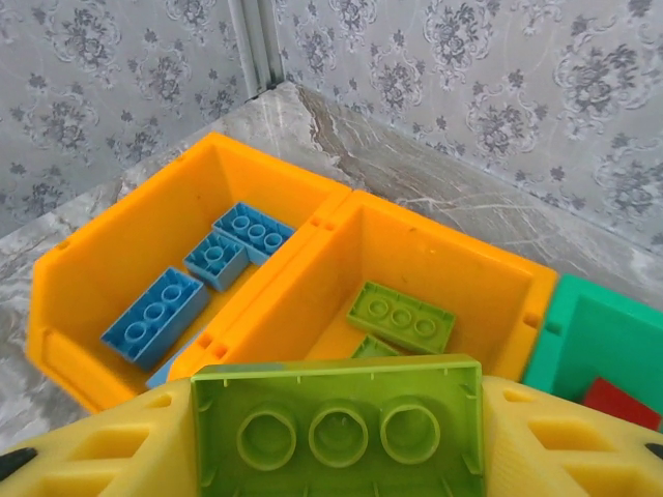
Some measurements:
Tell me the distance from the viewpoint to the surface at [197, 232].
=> It's about 0.304 m away.
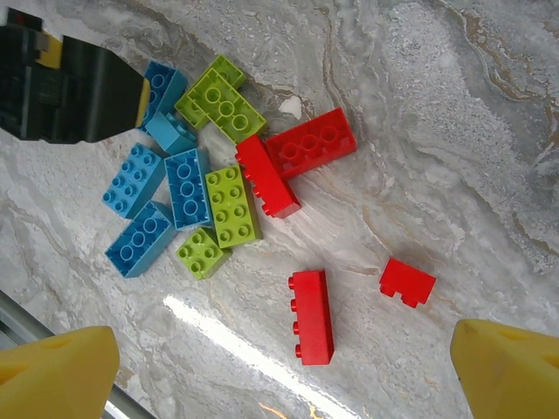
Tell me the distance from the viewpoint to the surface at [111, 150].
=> It's about 0.337 m away.
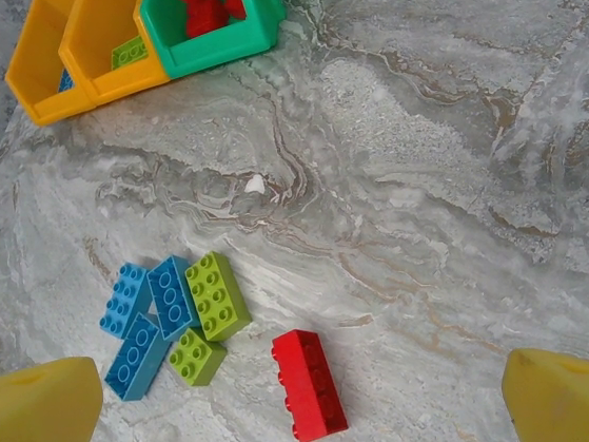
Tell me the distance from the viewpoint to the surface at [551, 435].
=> It's about 0.078 m away.
